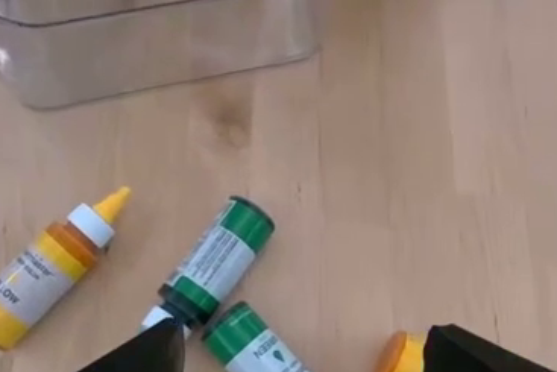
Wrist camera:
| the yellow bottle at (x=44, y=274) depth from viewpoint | 28.3 centimeters |
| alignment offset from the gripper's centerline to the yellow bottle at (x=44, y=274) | 13.5 centimeters to the left and 5.3 centimeters down |
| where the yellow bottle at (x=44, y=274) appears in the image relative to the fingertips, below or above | above |
